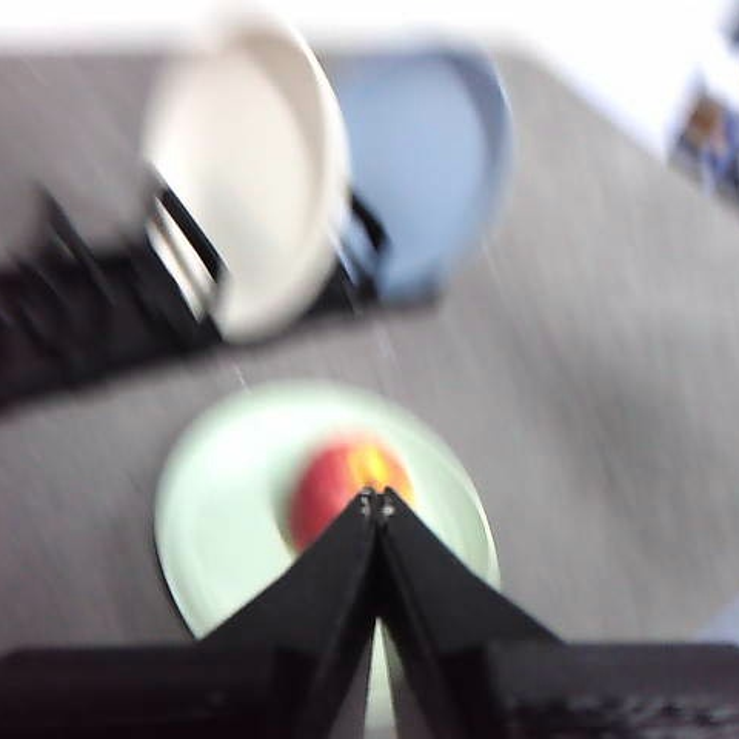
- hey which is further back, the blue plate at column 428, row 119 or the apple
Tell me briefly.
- the blue plate
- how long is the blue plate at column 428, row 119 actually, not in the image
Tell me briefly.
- Roughly 19.7 cm at its longest.
